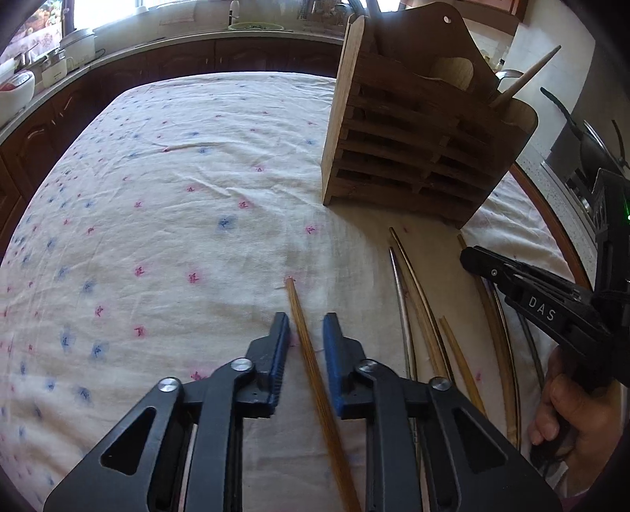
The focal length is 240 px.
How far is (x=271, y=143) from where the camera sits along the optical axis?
221 millimetres

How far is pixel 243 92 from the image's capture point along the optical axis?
0.979 ft

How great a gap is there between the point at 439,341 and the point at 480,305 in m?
0.061

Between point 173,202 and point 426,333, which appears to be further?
point 173,202

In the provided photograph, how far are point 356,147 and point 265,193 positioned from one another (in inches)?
2.99

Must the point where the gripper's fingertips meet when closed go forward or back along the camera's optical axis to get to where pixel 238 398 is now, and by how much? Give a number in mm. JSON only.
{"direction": "back", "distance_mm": 68}

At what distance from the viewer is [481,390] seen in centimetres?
11.4

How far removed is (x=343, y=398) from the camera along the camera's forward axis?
65mm

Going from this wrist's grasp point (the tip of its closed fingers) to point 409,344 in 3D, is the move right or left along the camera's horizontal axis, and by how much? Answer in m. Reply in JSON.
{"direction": "right", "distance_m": 0.063}

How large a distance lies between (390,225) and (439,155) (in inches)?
2.65

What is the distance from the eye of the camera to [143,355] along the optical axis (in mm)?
102

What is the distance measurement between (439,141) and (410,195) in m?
0.052

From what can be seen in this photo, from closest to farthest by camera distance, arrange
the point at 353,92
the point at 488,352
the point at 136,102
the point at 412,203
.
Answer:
1. the point at 353,92
2. the point at 488,352
3. the point at 412,203
4. the point at 136,102

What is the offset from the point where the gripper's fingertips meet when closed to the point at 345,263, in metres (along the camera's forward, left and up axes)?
(0.024, -0.028, 0.032)

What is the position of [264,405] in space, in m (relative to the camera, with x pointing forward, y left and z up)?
(0.061, 0.011, -0.043)

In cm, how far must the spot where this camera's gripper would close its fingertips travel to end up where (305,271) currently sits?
3.1

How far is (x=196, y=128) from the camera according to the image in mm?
225

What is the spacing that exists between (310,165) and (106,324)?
20.2cm

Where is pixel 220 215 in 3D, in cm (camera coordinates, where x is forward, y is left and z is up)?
(16.1, 5.7, 3.0)

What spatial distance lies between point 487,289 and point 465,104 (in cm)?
14.6

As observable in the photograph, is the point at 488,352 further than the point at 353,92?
Yes

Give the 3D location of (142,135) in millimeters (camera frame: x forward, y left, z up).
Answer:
(213, 188, 145)

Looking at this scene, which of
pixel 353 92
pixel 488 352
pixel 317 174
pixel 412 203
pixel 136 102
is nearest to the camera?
pixel 353 92

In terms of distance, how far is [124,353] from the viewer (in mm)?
100

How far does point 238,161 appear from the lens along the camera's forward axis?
0.197 metres

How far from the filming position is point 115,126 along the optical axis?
0.226 m
